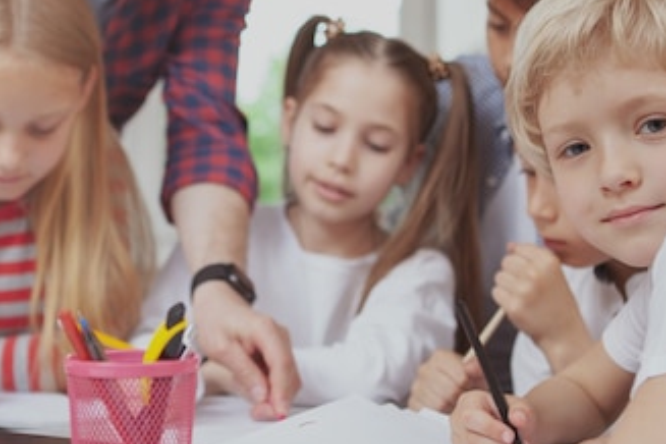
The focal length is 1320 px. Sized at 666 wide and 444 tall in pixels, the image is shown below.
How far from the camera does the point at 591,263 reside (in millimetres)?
1551

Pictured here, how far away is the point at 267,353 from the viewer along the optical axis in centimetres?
145

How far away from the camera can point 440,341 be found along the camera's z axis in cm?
171

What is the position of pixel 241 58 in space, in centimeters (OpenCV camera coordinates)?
(-14, -25, 199)

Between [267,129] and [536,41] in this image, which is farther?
[267,129]

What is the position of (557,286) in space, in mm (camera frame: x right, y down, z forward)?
(239, 68, 1419)

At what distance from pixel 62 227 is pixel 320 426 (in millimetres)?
851

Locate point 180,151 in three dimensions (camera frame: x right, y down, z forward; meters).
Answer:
(-0.23, -0.10, 1.94)

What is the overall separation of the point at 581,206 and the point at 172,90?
103 cm

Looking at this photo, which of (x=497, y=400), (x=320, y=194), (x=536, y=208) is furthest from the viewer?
(x=320, y=194)

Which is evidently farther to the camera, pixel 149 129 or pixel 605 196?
pixel 149 129

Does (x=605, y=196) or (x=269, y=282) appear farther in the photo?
(x=269, y=282)

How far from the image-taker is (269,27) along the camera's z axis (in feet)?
6.58

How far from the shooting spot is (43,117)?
179 centimetres

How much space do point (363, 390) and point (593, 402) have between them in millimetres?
431

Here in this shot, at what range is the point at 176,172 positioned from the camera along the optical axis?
76.2 inches

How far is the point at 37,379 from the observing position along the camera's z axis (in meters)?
1.66

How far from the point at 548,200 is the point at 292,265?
491mm

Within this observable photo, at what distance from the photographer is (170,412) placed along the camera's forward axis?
79 centimetres

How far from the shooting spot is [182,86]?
195cm

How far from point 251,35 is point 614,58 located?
41.5 inches

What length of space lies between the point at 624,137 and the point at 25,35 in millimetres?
1036

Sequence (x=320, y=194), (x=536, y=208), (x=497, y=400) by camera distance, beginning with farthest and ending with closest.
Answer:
(x=320, y=194)
(x=536, y=208)
(x=497, y=400)
